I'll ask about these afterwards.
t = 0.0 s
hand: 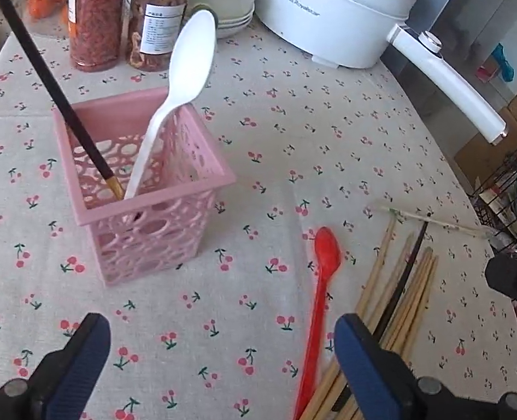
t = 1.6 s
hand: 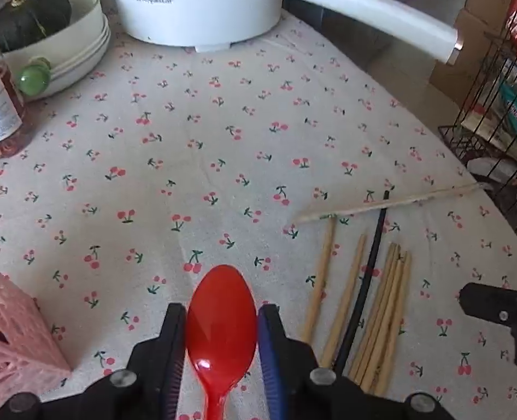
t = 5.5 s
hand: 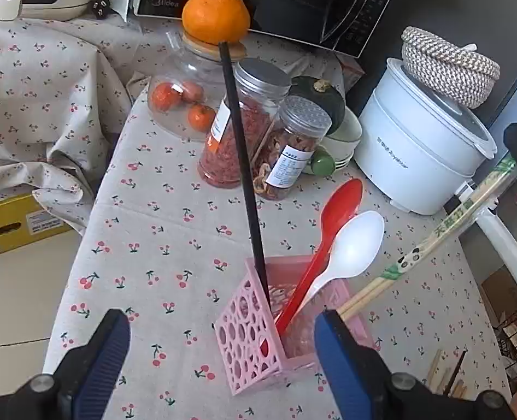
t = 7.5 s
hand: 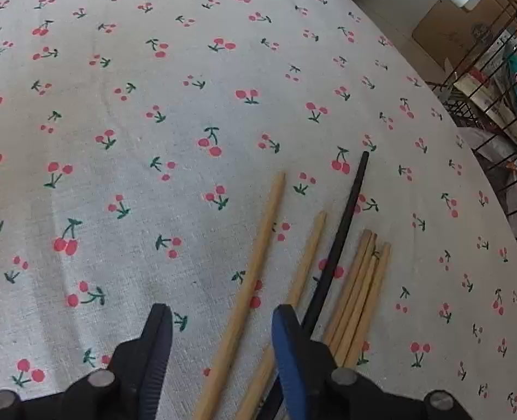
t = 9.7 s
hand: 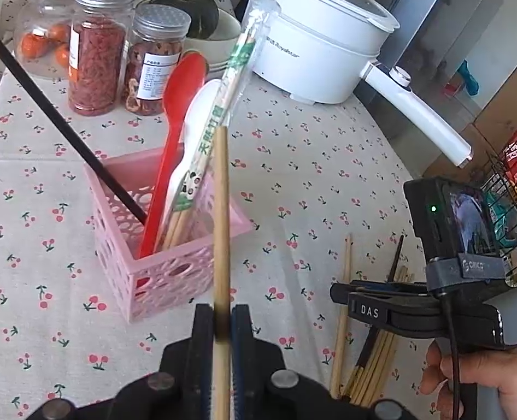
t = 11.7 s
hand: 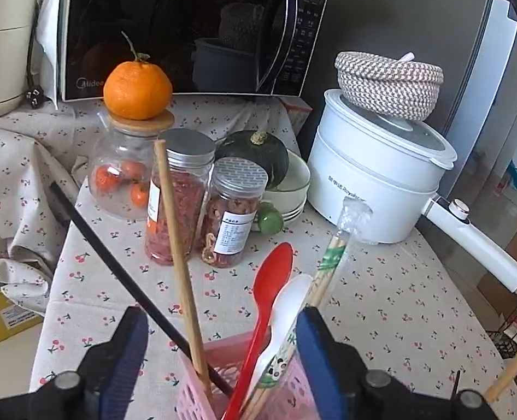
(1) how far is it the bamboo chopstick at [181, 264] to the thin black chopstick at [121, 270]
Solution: Around 2.9 cm
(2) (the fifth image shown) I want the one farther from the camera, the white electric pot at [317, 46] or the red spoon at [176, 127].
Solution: The white electric pot
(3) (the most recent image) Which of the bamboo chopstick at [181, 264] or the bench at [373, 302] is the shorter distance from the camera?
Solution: The bamboo chopstick
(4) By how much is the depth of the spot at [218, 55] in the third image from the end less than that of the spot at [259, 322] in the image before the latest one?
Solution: 7.4 cm
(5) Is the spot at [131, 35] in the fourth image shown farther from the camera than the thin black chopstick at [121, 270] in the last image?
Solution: Yes
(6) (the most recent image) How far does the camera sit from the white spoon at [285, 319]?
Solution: Around 21.0 cm
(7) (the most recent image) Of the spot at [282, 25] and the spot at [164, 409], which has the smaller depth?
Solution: The spot at [164, 409]
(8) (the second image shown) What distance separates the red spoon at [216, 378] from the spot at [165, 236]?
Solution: Around 14.4 cm
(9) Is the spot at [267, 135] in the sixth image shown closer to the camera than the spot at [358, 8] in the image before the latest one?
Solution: No
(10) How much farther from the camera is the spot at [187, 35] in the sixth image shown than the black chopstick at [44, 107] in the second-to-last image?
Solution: 31.5 cm
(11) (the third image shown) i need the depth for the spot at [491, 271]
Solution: Around 113.4 cm
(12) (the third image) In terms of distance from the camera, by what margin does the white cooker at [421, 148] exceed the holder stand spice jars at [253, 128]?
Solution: Around 10.6 cm
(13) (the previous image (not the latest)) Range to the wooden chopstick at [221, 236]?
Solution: Around 13.5 cm
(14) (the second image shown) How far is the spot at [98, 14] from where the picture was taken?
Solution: Around 29.2 cm
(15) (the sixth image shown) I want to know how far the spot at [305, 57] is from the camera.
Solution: Around 60.1 cm
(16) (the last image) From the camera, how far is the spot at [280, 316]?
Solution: Around 21.3 cm
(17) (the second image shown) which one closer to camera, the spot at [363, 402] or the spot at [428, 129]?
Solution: The spot at [363, 402]
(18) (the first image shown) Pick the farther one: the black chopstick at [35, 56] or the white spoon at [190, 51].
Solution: The white spoon
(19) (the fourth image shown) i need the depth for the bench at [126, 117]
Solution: Around 16.5 cm
